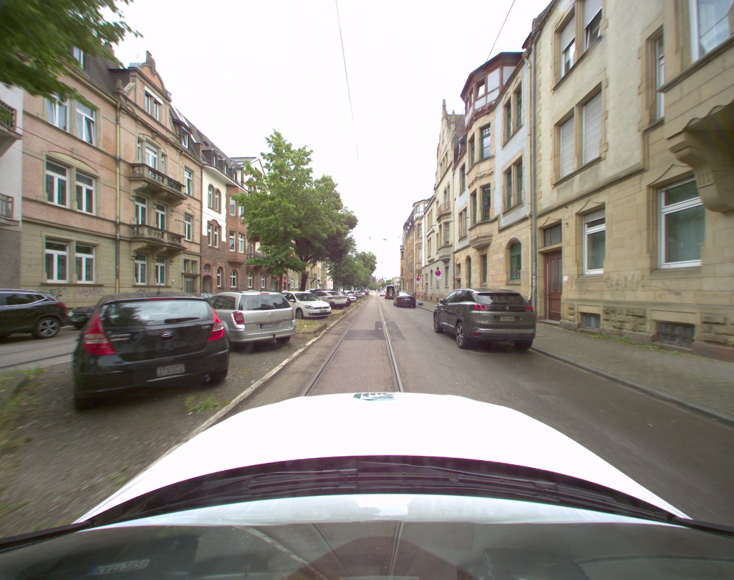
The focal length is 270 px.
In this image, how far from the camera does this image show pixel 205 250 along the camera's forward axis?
80.3ft

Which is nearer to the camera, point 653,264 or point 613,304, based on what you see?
point 653,264

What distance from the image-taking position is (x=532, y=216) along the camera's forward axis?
1177cm

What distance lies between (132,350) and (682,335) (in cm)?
1029

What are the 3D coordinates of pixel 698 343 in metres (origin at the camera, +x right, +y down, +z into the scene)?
(6.78, 1.14, 5.71)

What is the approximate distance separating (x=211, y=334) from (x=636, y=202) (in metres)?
10.2

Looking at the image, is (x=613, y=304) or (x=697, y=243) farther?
(x=613, y=304)

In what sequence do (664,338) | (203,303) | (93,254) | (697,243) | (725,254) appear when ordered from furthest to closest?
(93,254) > (664,338) > (697,243) > (725,254) > (203,303)

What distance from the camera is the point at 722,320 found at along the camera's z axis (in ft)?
17.5

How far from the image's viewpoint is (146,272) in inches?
720

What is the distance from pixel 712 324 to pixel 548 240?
251 inches

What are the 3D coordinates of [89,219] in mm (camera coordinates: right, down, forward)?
(-14999, -3622, 14549)

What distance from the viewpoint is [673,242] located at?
6.80m

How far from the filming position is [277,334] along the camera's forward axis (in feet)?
22.1

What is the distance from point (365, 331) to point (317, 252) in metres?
12.8

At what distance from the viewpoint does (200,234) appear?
934 inches

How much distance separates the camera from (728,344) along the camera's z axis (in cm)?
523

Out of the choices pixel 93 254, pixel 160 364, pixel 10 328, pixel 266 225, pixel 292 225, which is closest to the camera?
pixel 160 364

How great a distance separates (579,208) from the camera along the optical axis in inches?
358

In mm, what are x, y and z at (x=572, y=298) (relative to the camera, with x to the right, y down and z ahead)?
(6856, 324, 9385)

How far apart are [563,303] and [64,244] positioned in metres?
22.6

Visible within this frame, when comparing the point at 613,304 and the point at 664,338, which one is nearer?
the point at 664,338

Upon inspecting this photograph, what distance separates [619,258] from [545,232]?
13.0 feet
